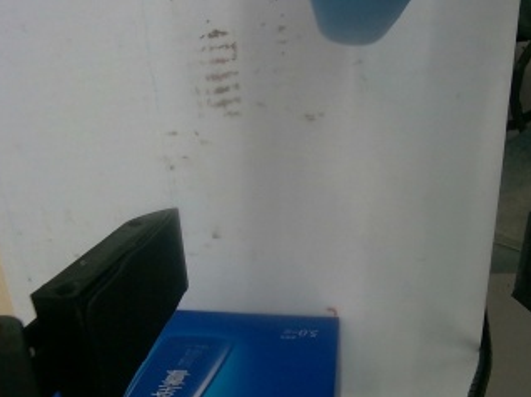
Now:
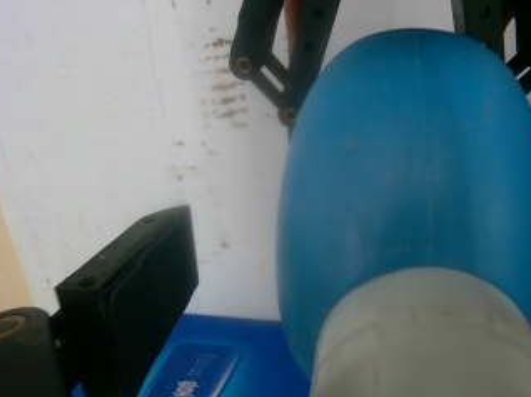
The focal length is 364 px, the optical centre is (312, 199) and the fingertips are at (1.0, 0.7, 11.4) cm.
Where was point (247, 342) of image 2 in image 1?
[239, 334]
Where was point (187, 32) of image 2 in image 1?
[184, 24]
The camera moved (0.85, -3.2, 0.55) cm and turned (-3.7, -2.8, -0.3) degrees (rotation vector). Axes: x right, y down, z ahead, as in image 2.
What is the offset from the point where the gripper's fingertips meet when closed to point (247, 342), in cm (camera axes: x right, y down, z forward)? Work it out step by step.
Match in image 1: (239, 334)
Lens distortion: small
With the camera's turn undone = (239, 334) rotated by (3.7, 2.8, 0.3) degrees = (258, 307)
Disparity in y = 307 - 342 = -35 px
Pixels from centre = 307 - 199 = 108 px
Depth = (focal length × move down - pixels from centre × move ahead) / disparity = (364 × (-3.2) - 108 × 0.55) / (-35) = (-1164.8 - 59.4) / (-35) = -1224.2 / (-35) = 35.0 cm
Right of the camera ≈ -6.3 cm
Down from the camera ≈ 13.9 cm
Offset = (right, down, depth) - fingertips = (-6.3, 13.9, 35.0) - (1.0, 0.7, 11.4) = (-7.3, 13.2, 23.6) cm
Between the fingers? no
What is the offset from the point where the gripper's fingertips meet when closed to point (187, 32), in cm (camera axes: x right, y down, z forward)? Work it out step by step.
Match in image 1: (184, 24)
Lens distortion: small
With the camera's turn undone = (184, 24) rotated by (3.7, 2.8, 0.3) degrees = (201, -3)
Disparity in y = -3 - 32 = -35 px
Pixels from centre = -3 - 199 = -202 px
Depth = (focal length × move down - pixels from centre × move ahead) / disparity = (364 × (-3.2) - (-202) × 0.55) / (-35) = (-1164.8 - (-111.1)) / (-35) = -1053.7 / (-35) = 30.1 cm
Right of the camera ≈ -10.4 cm
Down from the camera ≈ -13.9 cm
Offset = (right, down, depth) - fingertips = (-10.4, -13.9, 30.1) - (1.0, 0.7, 11.4) = (-11.4, -14.6, 18.7) cm
Between the fingers? no
